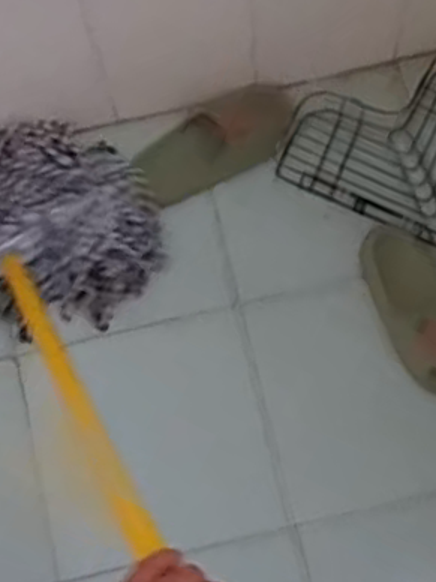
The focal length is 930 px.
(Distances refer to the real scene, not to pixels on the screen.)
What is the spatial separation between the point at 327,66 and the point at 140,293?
40.2cm

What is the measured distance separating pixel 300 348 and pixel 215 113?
1.106ft

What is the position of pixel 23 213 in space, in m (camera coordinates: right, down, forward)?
(-0.251, -0.098, 1.225)

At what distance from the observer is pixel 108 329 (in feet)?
4.011

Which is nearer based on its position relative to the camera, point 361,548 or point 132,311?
point 361,548

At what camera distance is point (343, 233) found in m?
1.259

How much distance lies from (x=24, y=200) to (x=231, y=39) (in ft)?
1.103

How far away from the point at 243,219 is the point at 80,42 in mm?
302

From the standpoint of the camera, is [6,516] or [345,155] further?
[345,155]

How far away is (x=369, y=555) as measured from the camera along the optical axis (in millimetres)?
1096

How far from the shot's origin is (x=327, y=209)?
1266 mm

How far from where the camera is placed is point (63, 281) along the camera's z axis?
121.4cm

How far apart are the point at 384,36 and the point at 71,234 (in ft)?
1.616

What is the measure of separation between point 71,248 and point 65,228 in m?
0.028

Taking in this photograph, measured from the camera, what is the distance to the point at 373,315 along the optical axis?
117.8 centimetres

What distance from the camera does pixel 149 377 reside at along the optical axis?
1.236 meters

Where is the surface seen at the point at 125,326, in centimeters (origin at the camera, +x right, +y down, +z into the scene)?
(-12.2, 4.7, 122.7)

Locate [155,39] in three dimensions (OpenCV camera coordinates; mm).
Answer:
(-76, -305, 1181)

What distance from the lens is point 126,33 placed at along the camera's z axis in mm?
1162

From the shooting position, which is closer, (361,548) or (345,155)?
(361,548)

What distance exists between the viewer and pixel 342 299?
4.054 feet
